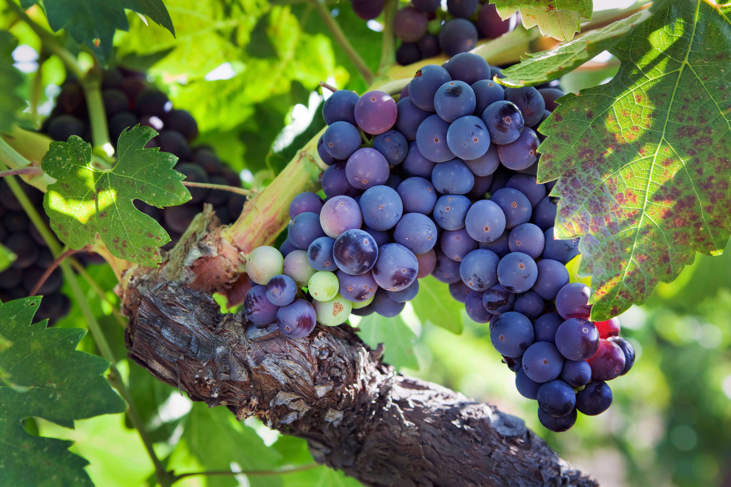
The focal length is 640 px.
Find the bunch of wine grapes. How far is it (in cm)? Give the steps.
Position in the image: (169, 139)
Edge pixels: (72, 81), (240, 212)
Size in the image = √((240 − 72)² + (212 − 81)²) = 213 px
Actual size ≈ 10.2 cm
Distance from the camera = focal length × actual size / size in the image = 640 × 10.2 / 213 = 30.6 cm
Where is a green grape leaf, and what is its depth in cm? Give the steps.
Position in the image: (569, 54)
Edge pixels: (501, 83), (650, 15)
Size in the image = √((650 − 501)² + (83 − 15)²) = 164 px
Actual size ≈ 4.6 cm
Distance from the camera = focal length × actual size / size in the image = 640 × 4.6 / 164 = 18.0 cm
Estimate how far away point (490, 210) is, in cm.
19.3
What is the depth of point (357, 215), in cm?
19.4
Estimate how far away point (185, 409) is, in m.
0.317
